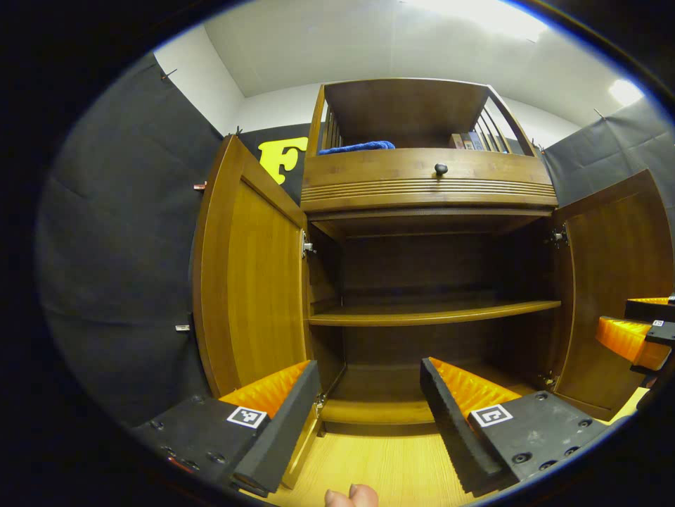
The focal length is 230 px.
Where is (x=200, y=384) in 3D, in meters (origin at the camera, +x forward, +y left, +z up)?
(0.730, 0.667, -0.668)

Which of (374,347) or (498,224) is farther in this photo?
(374,347)

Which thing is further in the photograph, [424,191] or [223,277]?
[424,191]

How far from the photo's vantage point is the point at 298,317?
38.9 centimetres

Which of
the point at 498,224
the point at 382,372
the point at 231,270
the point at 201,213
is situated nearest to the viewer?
the point at 201,213

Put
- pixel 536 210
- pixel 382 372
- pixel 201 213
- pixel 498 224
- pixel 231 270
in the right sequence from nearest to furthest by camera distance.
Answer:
pixel 201 213 → pixel 231 270 → pixel 536 210 → pixel 498 224 → pixel 382 372

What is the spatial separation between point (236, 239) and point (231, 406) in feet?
0.542

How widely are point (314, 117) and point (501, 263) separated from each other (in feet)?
2.638

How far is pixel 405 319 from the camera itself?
0.370 m

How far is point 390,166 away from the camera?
0.428m

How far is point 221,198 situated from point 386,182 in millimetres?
337

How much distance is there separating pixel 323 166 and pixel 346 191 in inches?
3.84

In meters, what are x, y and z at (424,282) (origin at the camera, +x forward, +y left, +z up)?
(0.737, -0.301, -0.116)

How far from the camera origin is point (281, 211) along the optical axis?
0.318m

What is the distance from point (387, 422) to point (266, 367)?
0.361 meters

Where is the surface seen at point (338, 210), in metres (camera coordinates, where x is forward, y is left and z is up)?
(0.438, -0.001, 0.097)

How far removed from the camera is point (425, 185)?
0.401 m

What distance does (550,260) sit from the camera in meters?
0.333

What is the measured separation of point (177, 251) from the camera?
793 mm

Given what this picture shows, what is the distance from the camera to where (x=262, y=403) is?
0.279 feet

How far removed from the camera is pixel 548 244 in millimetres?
339

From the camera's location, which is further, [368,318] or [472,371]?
[472,371]

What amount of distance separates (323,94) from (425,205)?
58.7 centimetres
